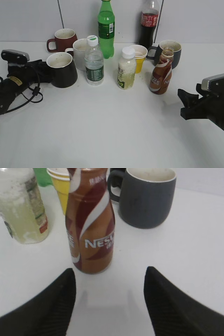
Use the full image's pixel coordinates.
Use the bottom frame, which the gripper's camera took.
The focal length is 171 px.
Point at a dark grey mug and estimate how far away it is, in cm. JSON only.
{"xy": [147, 197], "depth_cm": 25.2}
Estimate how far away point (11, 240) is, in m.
0.258
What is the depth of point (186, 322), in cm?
6.2
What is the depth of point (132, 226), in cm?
29.7
